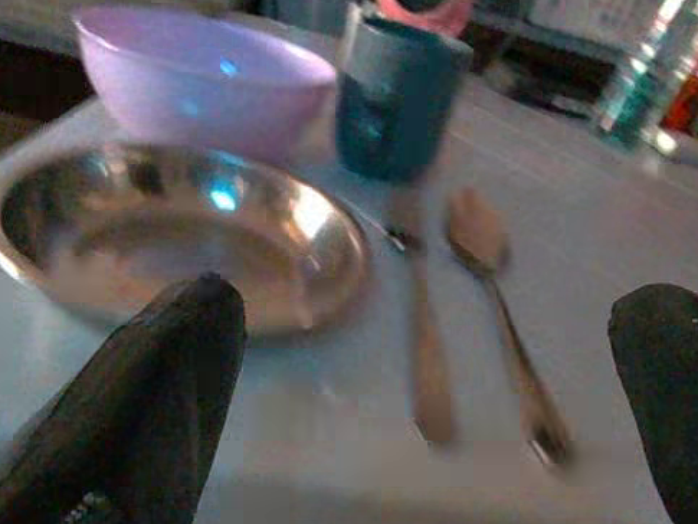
- Estimate, in the real 3D scene, the distance from the plate at (x=173, y=233) to the spoon at (x=495, y=300). No need to be exact.
- 15 cm
- In this image, which is closer: the cup at (x=396, y=92) or the plate at (x=173, y=233)?
- The plate
- Given the surface at (x=567, y=79) and the surface at (x=210, y=87), return the one farther from the camera.
- The surface at (x=567, y=79)
- Compare the surface at (x=104, y=304) with the spoon at (x=495, y=300): which one is closer to the camera?
- The surface at (x=104, y=304)
- Could you estimate how far the surface at (x=537, y=356) is from the camera? No need to be exact.
- 25 cm
- Need depth of the surface at (x=159, y=190) from the camera. No need to be exact.
- 27 cm
